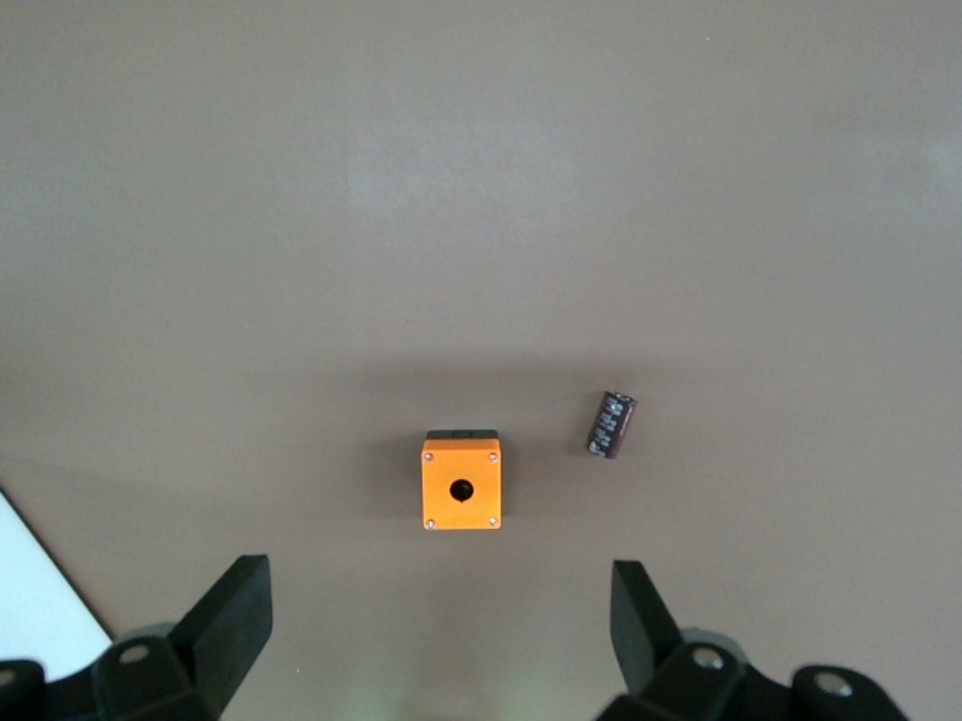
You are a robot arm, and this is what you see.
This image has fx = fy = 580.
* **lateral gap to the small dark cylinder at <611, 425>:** 0.137 metres to the right
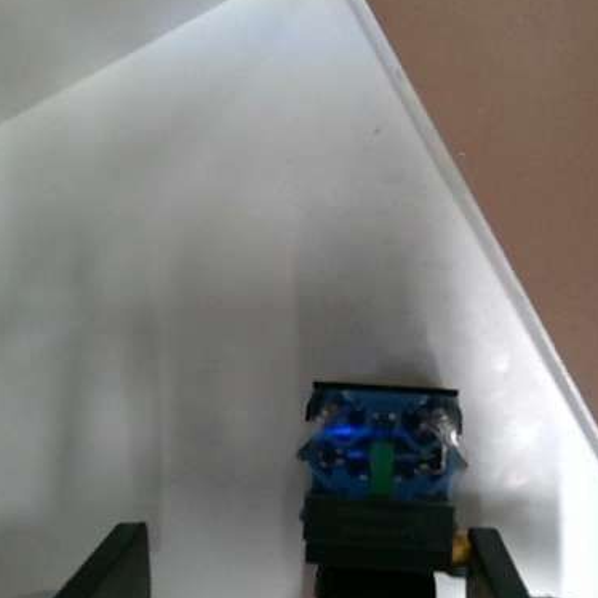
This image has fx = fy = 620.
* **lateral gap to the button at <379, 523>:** 0.016 metres to the right
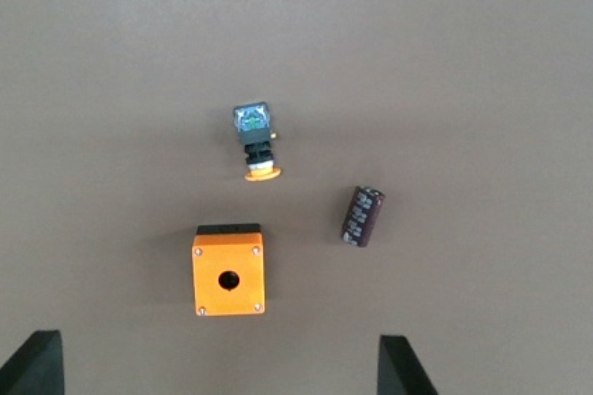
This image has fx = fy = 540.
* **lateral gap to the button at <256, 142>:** 0.010 metres to the right
